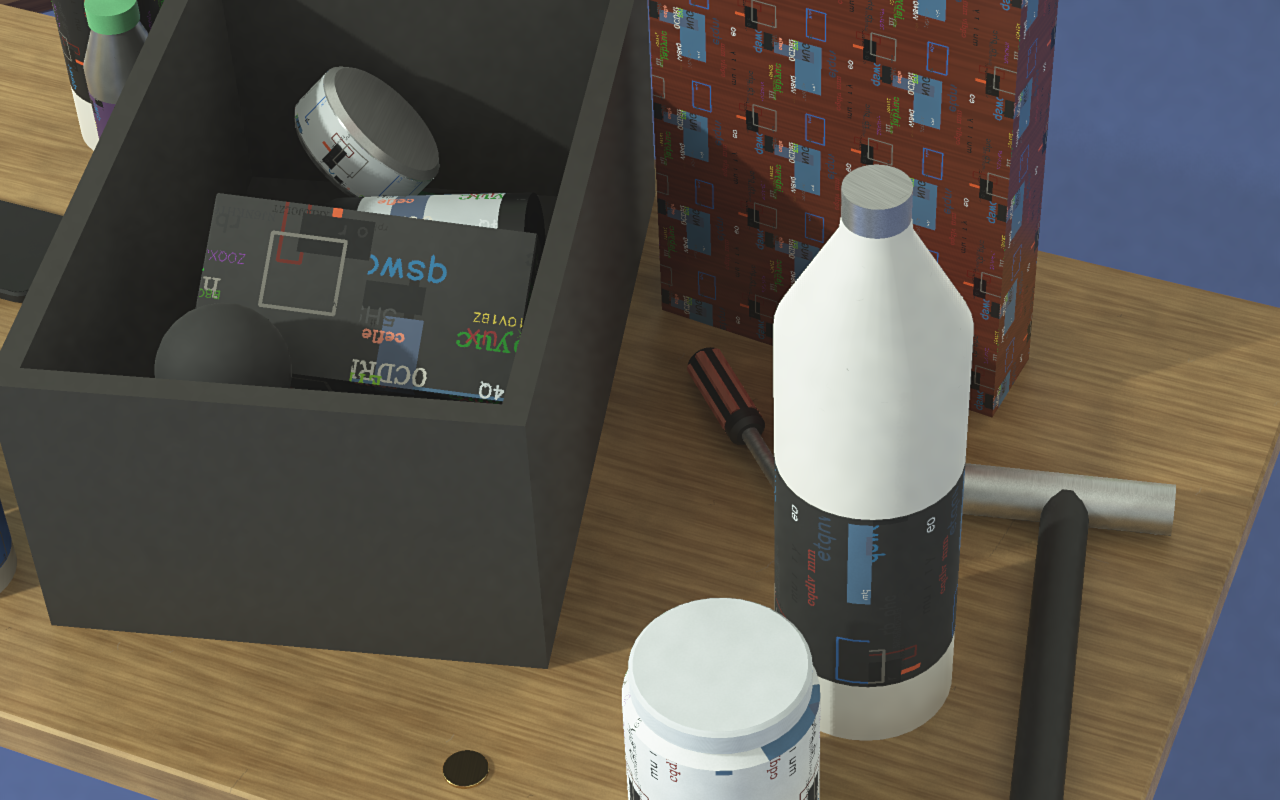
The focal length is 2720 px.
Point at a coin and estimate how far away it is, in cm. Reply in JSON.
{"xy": [465, 769], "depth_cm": 132.0}
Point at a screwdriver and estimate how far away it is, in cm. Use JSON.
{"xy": [731, 405], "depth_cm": 147.0}
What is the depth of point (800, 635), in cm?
121.4
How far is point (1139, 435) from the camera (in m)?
1.472
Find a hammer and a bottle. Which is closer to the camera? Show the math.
Hammer: at (1058, 593), depth ~ 135.7 cm
Bottle: at (872, 463), depth ~ 119.5 cm
Compare the depths: 119.5 < 135.7
Closer to the camera: bottle
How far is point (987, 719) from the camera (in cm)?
133.3
